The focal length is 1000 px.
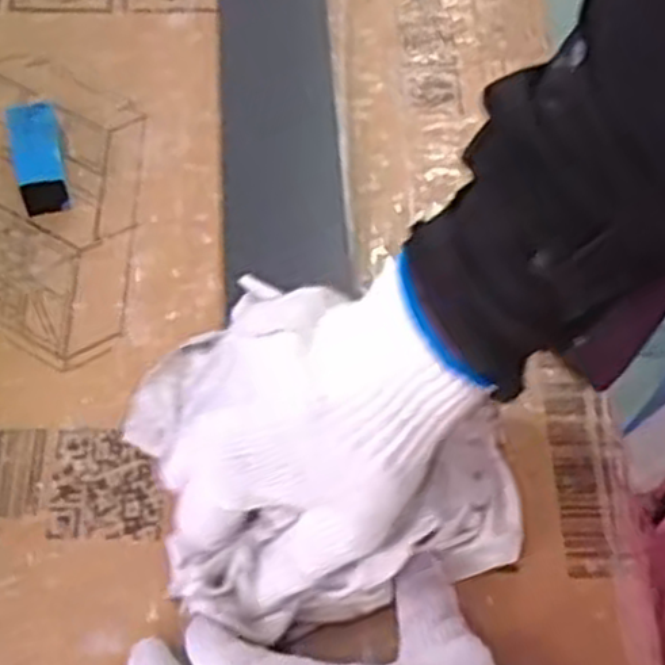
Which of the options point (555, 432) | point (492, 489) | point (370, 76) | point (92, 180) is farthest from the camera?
point (370, 76)

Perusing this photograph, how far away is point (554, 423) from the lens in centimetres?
46.3

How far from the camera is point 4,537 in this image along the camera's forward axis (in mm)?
426

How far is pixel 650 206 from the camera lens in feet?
1.078

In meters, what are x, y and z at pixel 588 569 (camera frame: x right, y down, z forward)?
(0.105, 0.099, 0.431)

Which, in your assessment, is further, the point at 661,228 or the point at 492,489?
the point at 492,489

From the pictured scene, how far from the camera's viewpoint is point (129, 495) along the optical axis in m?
0.437

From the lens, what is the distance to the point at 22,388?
46.1 centimetres

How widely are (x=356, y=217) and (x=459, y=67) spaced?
12.4 centimetres

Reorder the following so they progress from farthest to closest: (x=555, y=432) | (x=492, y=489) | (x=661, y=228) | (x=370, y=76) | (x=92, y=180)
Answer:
(x=370, y=76) → (x=92, y=180) → (x=555, y=432) → (x=492, y=489) → (x=661, y=228)

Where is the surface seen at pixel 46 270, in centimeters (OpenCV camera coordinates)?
(-14.4, -3.1, 49.4)

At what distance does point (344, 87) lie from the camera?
0.573 m

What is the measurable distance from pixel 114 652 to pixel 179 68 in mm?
330

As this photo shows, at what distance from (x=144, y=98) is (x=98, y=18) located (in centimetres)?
7.3

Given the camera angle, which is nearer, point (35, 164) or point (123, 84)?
point (35, 164)

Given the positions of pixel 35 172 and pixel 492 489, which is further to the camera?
pixel 35 172

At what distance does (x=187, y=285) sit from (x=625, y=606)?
24.5 cm

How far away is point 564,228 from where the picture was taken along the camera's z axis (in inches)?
13.04

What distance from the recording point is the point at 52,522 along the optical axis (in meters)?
0.430

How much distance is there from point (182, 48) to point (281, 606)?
1.102 feet

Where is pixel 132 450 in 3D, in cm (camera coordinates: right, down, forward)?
(-9.1, 5.3, 44.6)

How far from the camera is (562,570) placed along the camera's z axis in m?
0.430
